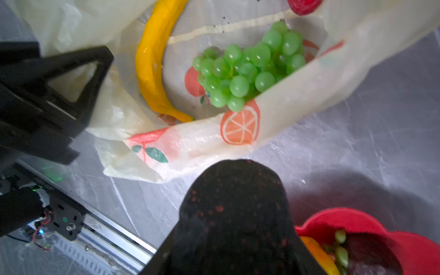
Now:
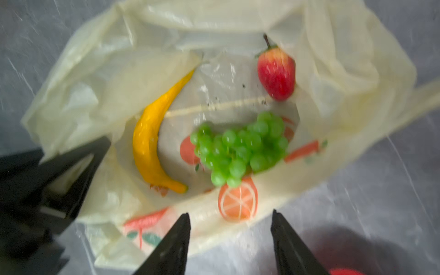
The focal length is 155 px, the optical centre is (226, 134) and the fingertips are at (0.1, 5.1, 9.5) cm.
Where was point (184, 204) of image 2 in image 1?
[185, 125]
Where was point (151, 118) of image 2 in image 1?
[152, 38]
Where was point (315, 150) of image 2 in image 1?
[335, 48]
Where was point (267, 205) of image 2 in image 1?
[270, 125]
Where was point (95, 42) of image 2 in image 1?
out of view
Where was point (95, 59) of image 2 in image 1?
out of view
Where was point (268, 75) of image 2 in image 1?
out of view
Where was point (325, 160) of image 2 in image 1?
[347, 53]
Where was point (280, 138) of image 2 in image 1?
[296, 55]
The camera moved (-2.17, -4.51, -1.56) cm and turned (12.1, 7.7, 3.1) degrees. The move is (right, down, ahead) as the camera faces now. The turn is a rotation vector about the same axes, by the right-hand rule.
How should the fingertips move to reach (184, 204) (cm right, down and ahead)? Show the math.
Match in image 1: (185, 125)
Lens distortion: small, but non-square pixels can throw off triangulation
Depth ≈ 17.8 cm
Right of the camera ≈ -4.8 cm
Down from the camera ≈ 7.6 cm
Offset = (right, down, depth) − fingertips = (-4.8, 7.6, 17.8) − (0.1, 5.1, 9.5) = (-4.9, 2.5, 8.3) cm
If I closed now, would that point be between the fingertips? no
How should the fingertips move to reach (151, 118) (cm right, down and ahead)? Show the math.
Match in image 1: (152, 38)
Lens distortion: small, but non-square pixels can throw off triangulation
Depth ≈ 22.0 cm
Right of the camera ≈ -10.7 cm
Down from the camera ≈ -2.1 cm
Offset = (right, down, depth) − fingertips = (-10.7, -2.1, 22.0) − (0.1, 5.1, 9.5) = (-10.8, -7.2, 12.5) cm
If I closed now, would that point be between the fingertips? no
